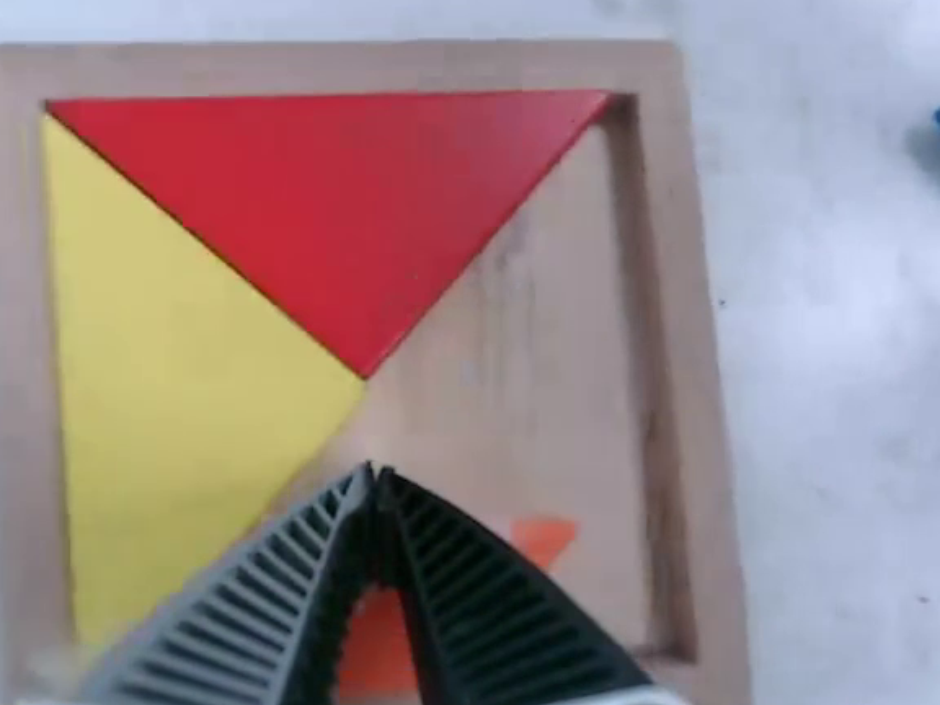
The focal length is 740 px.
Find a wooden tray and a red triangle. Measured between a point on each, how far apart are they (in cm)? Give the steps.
Wooden tray: pixel (679, 292), depth ≈ 13.5 cm
Red triangle: pixel (338, 193), depth ≈ 12.8 cm
Difference in the image plane ≈ 6.4 cm
Depth difference = 13.5 - 12.8 = 0.7 cm
Distance = sqrt(difference in the image plane^2 + depth difference^2) = sqrt(6.4^2 + 0.7^2) = 6.4 cm
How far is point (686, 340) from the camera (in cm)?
13.5
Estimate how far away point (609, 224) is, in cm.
13.9
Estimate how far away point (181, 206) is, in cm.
12.4
